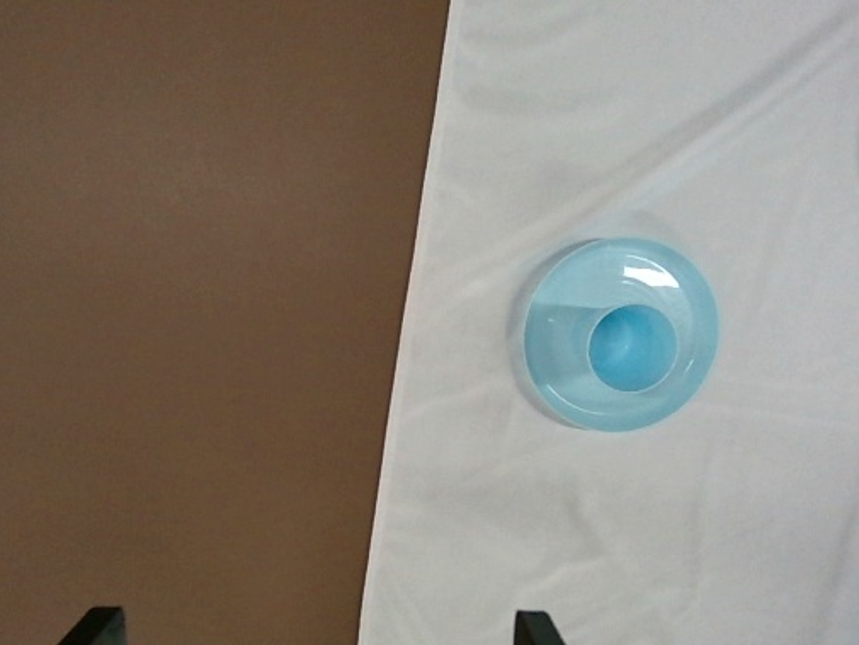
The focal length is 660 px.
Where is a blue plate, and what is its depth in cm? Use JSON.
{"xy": [621, 322], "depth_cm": 60.4}
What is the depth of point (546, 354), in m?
0.633
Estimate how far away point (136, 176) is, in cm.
62.1
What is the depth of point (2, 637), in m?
0.717
